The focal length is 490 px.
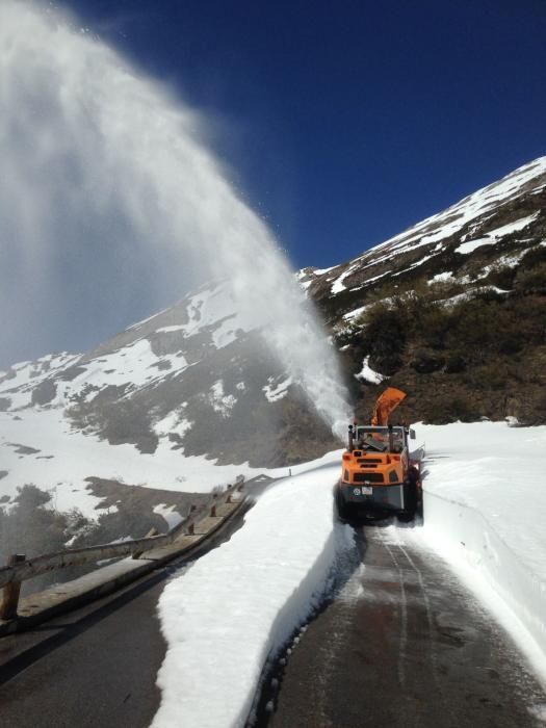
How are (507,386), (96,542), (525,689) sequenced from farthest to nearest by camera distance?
1. (507,386)
2. (96,542)
3. (525,689)

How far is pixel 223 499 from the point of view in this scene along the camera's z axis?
17.2 m

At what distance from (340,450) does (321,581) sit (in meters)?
24.1

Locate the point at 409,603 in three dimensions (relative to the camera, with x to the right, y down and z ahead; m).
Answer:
(1.80, 3.17, 6.43)

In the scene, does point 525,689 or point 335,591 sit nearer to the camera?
point 525,689

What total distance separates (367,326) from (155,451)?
2232cm

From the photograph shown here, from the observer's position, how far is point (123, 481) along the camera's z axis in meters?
37.2

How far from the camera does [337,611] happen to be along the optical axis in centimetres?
609

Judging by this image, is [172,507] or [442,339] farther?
[442,339]

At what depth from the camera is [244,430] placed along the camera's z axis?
4153cm

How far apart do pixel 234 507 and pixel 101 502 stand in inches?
729

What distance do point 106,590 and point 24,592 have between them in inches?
625

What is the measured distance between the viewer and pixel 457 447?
2308 centimetres

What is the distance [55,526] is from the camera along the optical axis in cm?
2777

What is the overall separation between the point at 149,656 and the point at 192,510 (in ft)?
26.6

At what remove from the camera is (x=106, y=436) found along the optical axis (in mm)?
55375

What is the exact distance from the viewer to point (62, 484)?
3800 centimetres

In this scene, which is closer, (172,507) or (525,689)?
(525,689)

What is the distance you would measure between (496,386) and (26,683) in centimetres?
3214

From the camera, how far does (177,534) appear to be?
10398 mm

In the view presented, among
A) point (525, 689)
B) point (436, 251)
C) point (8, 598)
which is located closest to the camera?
point (525, 689)

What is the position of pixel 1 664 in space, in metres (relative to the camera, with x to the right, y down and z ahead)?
(-2.37, 2.61, 4.24)

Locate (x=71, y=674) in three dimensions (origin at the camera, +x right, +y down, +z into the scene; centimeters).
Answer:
(-169, 260, 407)
